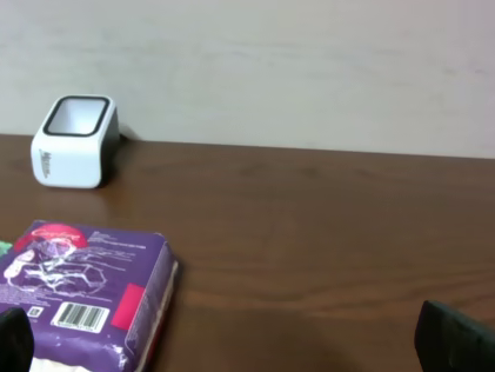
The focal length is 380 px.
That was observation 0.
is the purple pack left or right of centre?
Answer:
Left.
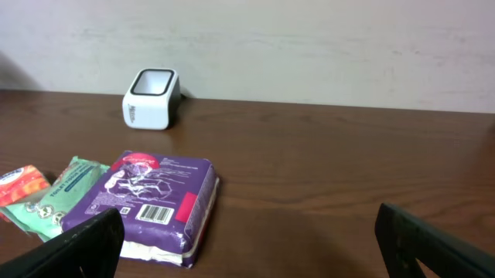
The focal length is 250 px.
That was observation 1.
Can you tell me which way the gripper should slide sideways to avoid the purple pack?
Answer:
Right.
